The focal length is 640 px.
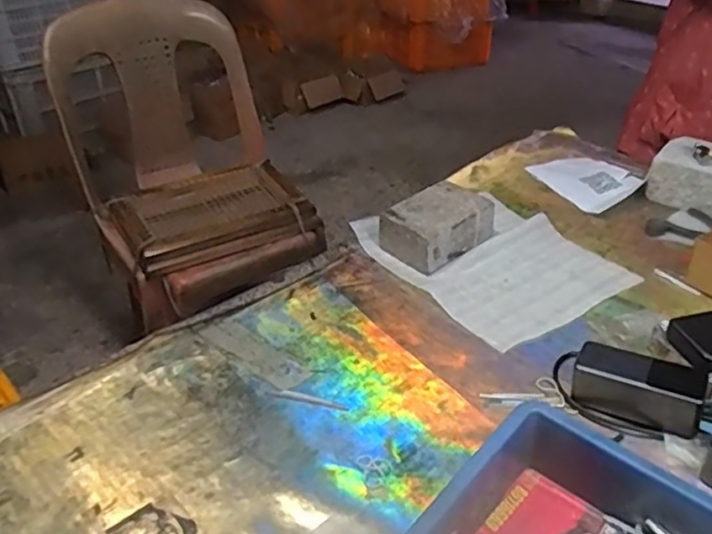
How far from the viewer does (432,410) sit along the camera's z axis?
67.8cm

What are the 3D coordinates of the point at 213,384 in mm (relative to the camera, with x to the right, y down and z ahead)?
(-146, 123, 717)

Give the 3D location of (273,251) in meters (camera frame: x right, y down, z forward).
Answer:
(-0.146, -0.031, 1.214)

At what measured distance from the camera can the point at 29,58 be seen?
6.362 feet

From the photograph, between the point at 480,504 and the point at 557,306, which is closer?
the point at 480,504

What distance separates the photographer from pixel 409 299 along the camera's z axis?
32.58 inches

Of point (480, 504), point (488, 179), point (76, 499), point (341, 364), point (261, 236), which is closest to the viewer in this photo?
point (480, 504)

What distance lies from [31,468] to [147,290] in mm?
529

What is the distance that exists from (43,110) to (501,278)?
5.424 feet

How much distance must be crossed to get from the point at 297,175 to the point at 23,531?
162.6 cm

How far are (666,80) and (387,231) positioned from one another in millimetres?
714

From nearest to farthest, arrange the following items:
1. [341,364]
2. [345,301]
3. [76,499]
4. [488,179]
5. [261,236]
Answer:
1. [76,499]
2. [341,364]
3. [345,301]
4. [488,179]
5. [261,236]

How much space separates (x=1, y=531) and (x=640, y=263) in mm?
789

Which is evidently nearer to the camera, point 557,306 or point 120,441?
point 120,441

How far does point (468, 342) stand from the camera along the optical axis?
759 millimetres

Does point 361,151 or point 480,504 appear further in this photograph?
point 361,151

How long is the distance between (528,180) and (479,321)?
1.327ft

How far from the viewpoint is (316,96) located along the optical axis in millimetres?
2518

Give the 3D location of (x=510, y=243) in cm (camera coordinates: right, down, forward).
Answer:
(22.6, -3.4, 91.5)

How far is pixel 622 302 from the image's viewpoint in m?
0.805

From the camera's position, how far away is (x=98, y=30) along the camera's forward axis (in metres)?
1.203

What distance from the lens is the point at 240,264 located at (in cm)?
119.1

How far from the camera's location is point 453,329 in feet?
2.554
